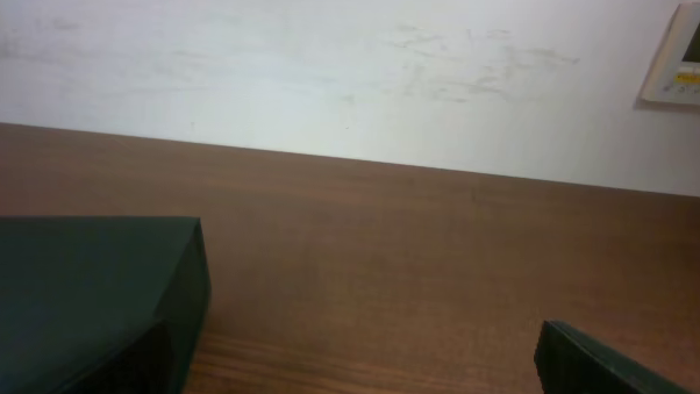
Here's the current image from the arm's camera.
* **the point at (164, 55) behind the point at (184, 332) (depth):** 33 centimetres
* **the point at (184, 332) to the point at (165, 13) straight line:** 50 centimetres
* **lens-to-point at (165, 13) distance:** 57 centimetres
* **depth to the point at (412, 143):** 61 centimetres
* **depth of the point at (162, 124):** 65 centimetres
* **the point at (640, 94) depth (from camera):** 53 centimetres
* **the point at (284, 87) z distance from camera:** 60 centimetres
